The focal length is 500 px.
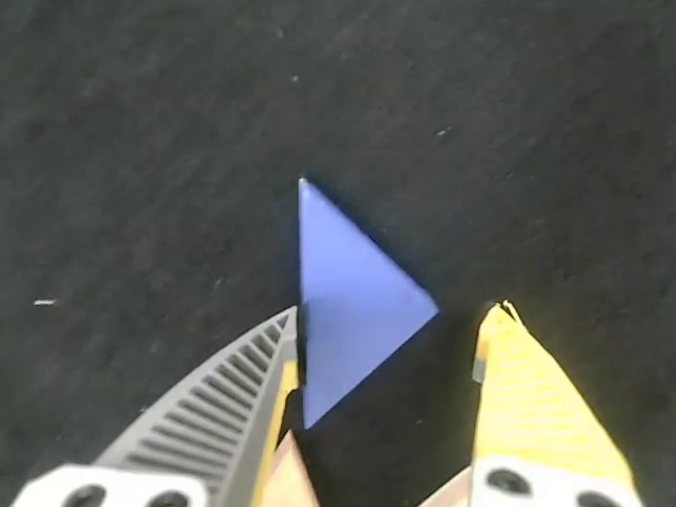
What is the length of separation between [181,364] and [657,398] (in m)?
0.139

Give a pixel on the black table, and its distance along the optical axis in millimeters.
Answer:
(156, 100), 106 millimeters

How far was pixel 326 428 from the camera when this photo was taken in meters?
0.142

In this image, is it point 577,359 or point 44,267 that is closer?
point 44,267

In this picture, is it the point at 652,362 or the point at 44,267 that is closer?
the point at 44,267

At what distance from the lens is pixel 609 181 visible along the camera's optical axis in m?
0.124

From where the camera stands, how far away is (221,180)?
0.114m

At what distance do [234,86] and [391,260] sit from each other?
0.180 feet

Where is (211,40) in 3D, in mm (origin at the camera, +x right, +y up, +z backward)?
(-26, 44, -103)

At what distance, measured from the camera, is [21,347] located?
122mm

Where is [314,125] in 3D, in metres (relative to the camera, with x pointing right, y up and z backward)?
(-0.005, 0.029, -0.112)

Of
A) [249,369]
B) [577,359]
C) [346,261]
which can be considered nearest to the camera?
[249,369]

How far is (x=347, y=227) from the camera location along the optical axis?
119mm

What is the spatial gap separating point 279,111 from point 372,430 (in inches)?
3.61

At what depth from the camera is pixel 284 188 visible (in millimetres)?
116

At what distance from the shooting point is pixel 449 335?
13.5 cm

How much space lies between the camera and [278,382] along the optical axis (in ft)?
0.335

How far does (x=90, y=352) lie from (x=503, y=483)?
0.100m

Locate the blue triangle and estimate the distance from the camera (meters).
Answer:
(348, 308), 0.127 meters
